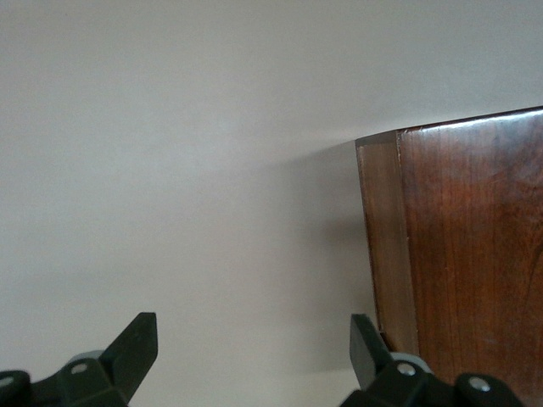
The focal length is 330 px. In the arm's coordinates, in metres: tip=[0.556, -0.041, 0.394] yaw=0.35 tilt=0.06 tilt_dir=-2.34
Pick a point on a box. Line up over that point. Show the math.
Box: at (458, 246)
Spot straight below the gripper: (281, 216)
Error right in the picture ~ 0.194 m
Error up in the picture ~ -0.004 m
Picture right, in the arm's axes = (cos(yaw), sin(yaw)) = (cos(0.35), sin(0.35)) = (0.939, 0.343)
Picture up, in the arm's axes = (-sin(yaw), cos(yaw)) = (-0.343, 0.939)
Move = error right * picture right + error up * picture up = 0.194 * (0.939, 0.343) + (-0.004) * (-0.343, 0.939) = (0.184, 0.063) m
Goal = tip + move = (0.556, -0.041) + (0.184, 0.063) = (0.740, 0.022) m
Length of the move = sqrt(0.184**2 + 0.063**2) = 0.194 m
Lined up before the move (within 0.02 m)? 0.194 >= 0.02, so no
